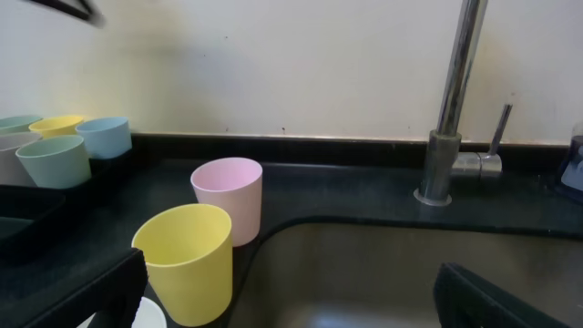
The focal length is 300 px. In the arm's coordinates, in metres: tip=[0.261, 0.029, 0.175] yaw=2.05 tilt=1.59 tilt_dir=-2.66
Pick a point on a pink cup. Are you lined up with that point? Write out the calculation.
Pink cup: pixel (228, 200)
Spot straight below the gripper: below the picture
Gap right in the picture ≈ -0.072 m
Gap up in the picture ≈ 0.175 m
Picture right, in the arm's axes = (cos(yaw), sin(yaw)) = (cos(2.05), sin(2.05)) = (-0.461, 0.887)
Picture up, in the arm's axes = (-sin(yaw), cos(yaw)) = (-0.887, -0.461)
Move = gap right × picture right + gap up × picture up = -0.072 × (-0.461, 0.887) + 0.175 × (-0.887, -0.461) = (-0.122, -0.145) m
Target = tip + move = (0.261, 0.029) + (-0.122, -0.145) = (0.139, -0.116) m
Length of the move = √((-0.122)² + (-0.145)²) = 0.189 m
Lined up (within 0.02 m)? 0.189 ≥ 0.02, so no
